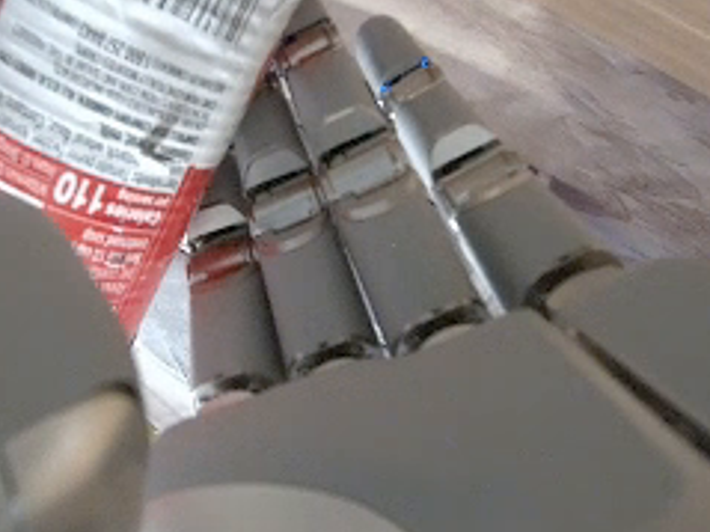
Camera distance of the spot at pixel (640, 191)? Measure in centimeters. 64.5 cm.
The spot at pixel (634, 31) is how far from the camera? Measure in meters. The camera is 0.562 m from the spot at pixel (634, 31).
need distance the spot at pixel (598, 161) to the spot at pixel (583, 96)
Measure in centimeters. Best guess: 5.6 cm.
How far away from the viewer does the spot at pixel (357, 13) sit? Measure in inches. About 26.1 in from the camera.
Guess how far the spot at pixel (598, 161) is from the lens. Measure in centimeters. The spot at pixel (598, 161) sits about 64.7 cm away.
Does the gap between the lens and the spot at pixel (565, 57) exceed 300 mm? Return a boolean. True
